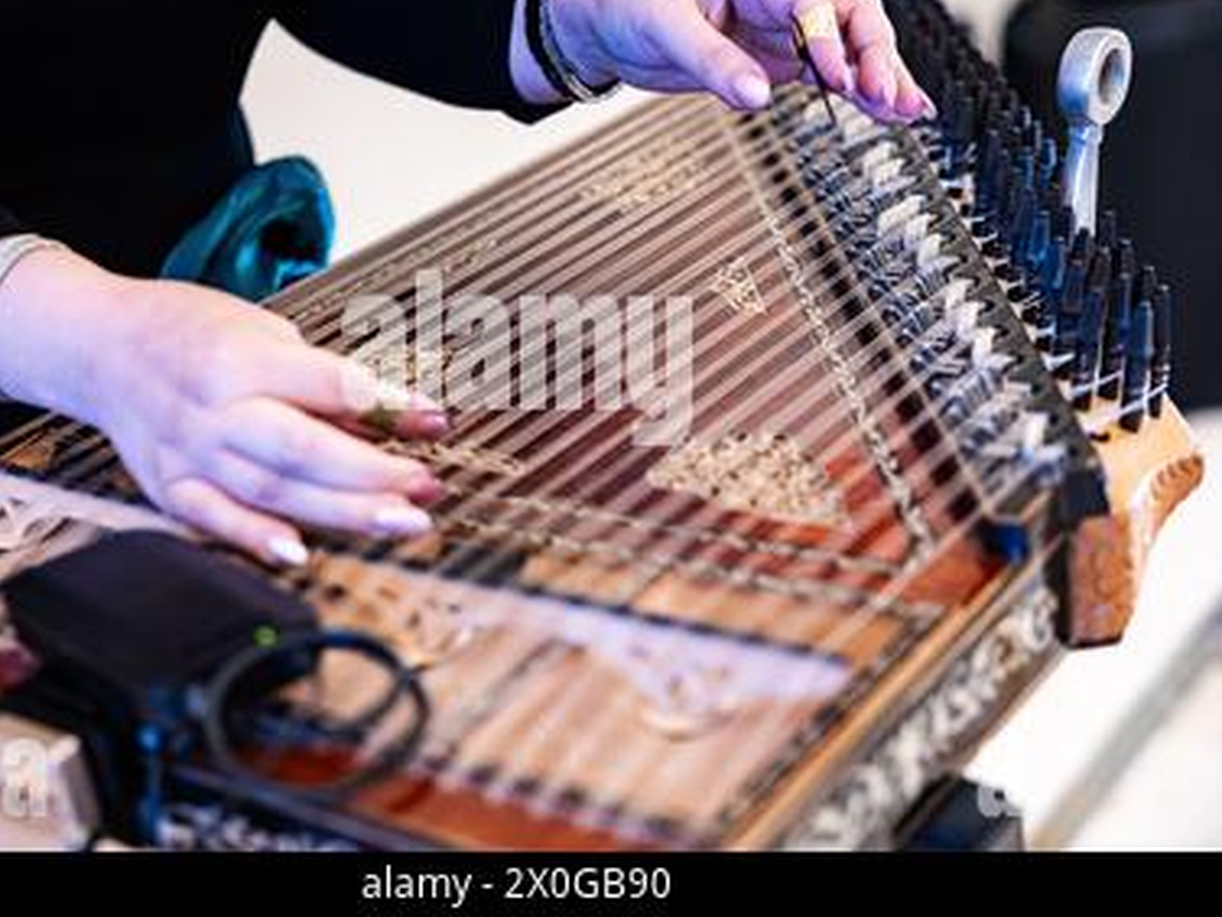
[request] Roughly how far is the blue cloth at [261, 232] from point [63, 310] in the actual scene? Round it. Spell it out.
[reply] Thirteen inches.
[request] From the camera's viewpoint, is the blue cloth closer in than point [875, 505]?
[reply] No.
[request] Depth of point [697, 505] from the viewer? Round it. Spell it out.
[reply] Thirty-nine inches.
[request] Camera-to-point [63, 310] range? Round it. Spell it out.
[reply] Thirty-eight inches.
